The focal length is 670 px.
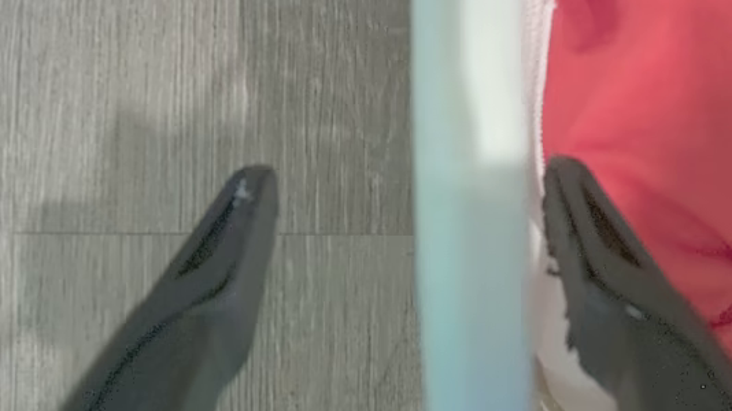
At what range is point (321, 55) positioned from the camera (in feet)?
0.730

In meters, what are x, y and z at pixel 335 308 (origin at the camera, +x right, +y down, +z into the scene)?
(-0.010, 0.034, 0.234)

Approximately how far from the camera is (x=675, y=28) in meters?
0.165

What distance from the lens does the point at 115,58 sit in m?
0.220

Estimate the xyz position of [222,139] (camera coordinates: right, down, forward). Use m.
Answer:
(-0.047, -0.022, 0.224)

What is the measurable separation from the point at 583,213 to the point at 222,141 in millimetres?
158

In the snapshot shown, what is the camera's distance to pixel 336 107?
225mm

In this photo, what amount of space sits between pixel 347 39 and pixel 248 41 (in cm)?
3.2

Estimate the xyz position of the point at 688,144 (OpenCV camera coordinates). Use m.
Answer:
(0.083, -0.015, 0.167)

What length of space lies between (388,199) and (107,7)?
111 millimetres

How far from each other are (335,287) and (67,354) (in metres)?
0.086

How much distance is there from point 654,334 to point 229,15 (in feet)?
0.599

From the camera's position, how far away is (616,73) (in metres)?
0.164

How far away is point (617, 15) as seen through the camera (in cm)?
16.7

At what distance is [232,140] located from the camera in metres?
0.225

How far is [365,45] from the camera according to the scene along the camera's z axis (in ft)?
0.733

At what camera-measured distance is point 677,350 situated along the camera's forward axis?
7.0 centimetres
